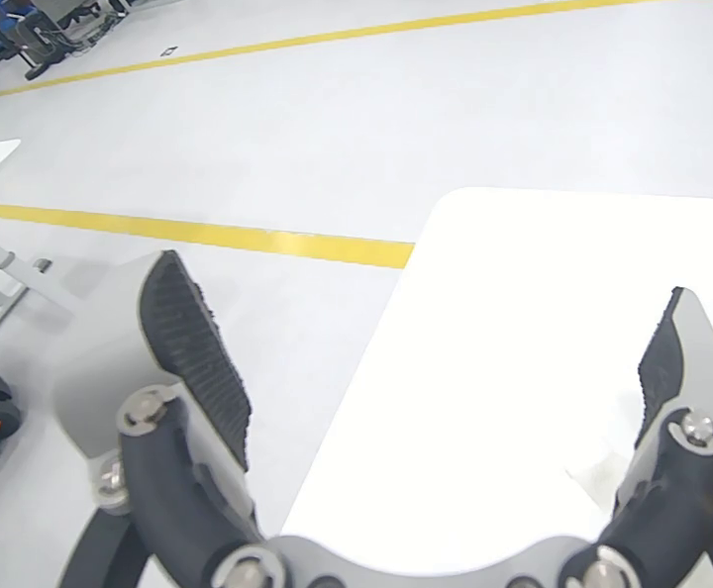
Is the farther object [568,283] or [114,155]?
[114,155]

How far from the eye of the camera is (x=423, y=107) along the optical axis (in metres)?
1.865

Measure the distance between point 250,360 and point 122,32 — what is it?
13.012 ft

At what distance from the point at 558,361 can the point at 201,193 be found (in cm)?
193.7

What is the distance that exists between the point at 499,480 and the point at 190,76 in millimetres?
3148

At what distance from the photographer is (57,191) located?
2.714 metres

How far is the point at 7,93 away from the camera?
434.5 centimetres

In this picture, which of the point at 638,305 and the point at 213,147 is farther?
the point at 213,147

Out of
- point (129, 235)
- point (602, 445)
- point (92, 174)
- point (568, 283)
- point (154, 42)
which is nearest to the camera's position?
point (602, 445)

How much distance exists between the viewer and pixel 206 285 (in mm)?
1760

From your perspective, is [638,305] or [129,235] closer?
[638,305]

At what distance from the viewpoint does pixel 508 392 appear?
1.570ft

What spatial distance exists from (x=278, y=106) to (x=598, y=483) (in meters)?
2.281

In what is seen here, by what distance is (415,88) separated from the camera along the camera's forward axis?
1.958 metres

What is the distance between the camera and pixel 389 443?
19.87 inches

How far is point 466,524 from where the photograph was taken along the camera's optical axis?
43.1cm

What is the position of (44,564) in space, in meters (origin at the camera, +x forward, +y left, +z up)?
(1.363, 0.827, -0.716)

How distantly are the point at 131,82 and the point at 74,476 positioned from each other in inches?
107.57

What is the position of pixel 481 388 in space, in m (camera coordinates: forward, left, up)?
(0.494, -0.132, -0.100)

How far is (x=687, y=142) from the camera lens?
125.8 centimetres

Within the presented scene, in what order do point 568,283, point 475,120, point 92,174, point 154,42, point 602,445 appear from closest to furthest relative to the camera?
point 602,445 < point 568,283 < point 475,120 < point 92,174 < point 154,42

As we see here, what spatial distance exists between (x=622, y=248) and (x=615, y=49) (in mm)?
1562

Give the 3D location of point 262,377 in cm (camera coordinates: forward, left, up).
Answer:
(142.9, 26.5, -23.9)
